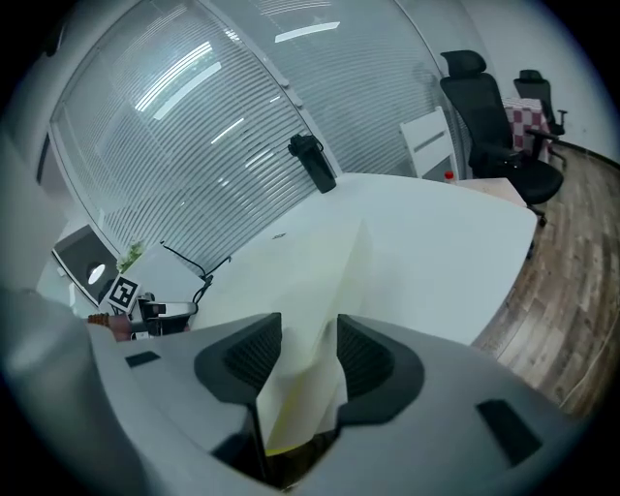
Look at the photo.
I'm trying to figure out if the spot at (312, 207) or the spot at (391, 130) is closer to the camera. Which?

The nearer one is the spot at (312, 207).

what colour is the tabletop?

the tabletop is white.

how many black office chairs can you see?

there are two black office chairs.

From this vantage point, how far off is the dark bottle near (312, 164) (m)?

The dark bottle near (312, 164) sits about 0.442 m away.

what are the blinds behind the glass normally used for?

they're used to block light and give some privacy.

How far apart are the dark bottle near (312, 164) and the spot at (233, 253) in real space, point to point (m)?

About 0.484 m, straight-line.

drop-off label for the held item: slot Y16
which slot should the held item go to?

it should go to slot Y16.

